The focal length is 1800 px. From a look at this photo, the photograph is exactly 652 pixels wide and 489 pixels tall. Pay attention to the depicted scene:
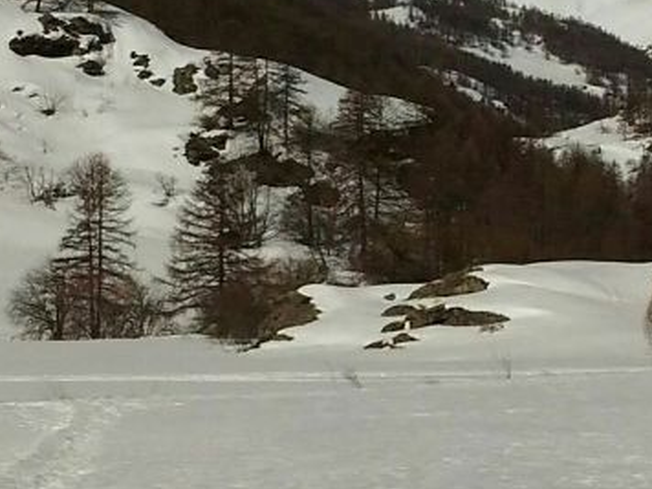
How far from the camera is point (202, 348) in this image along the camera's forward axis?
50682mm

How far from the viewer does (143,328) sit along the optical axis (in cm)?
6888

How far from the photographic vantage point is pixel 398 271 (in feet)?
258

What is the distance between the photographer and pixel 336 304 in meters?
50.3

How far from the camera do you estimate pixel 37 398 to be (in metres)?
29.2

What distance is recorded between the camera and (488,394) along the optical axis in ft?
75.6

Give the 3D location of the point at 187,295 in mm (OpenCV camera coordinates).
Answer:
(-5206, 2002, 72144)

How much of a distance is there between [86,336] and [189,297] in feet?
21.9

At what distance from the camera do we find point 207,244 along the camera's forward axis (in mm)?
77234

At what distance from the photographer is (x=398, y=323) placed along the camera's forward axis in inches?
1852

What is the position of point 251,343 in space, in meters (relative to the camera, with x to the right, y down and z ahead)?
(-1.91, 2.73, 50.55)

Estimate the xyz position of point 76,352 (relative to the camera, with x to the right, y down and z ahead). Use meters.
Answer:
(-6.22, 2.75, 47.42)

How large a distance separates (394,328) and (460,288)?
2.43 meters

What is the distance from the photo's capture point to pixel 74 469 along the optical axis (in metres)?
15.3
